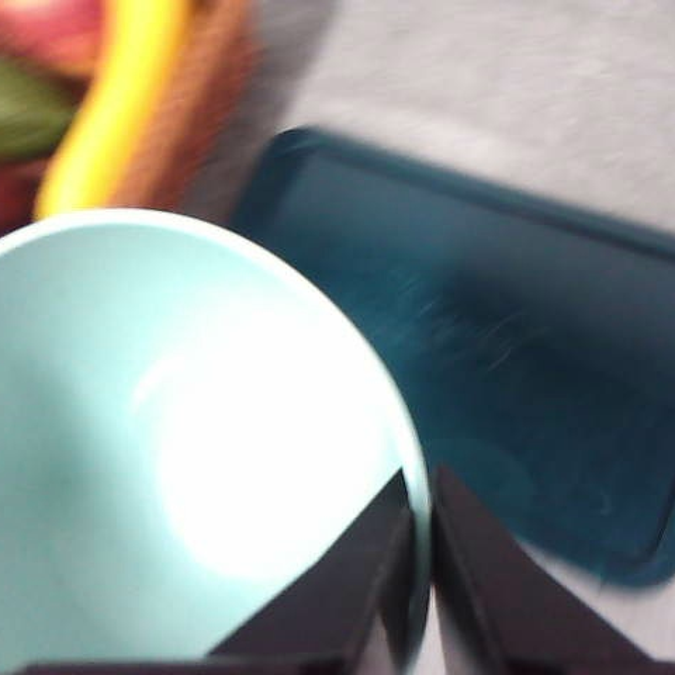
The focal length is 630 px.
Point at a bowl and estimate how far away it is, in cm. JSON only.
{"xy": [144, 449], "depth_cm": 16.6}
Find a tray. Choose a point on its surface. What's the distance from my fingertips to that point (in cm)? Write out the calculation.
Where the fingertips would meet: pixel (425, 487), depth ≈ 12.3 cm
Tray: pixel (522, 352), depth ≈ 30.1 cm
Forward = object depth - fingertip depth = 30.1 - 12.3 = 17.8 cm
Right of the fingertips ≈ 4.8 cm
Down from the fingertips ≈ -2.2 cm
Total distance = √(forward² + right² + down²) = √(17.8² + 4.8² + (-2.2)²) = 18.6 cm
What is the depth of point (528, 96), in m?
0.335
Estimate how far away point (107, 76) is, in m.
0.313
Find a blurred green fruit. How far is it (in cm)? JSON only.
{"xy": [9, 104], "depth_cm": 33.0}
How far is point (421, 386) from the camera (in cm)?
30.7
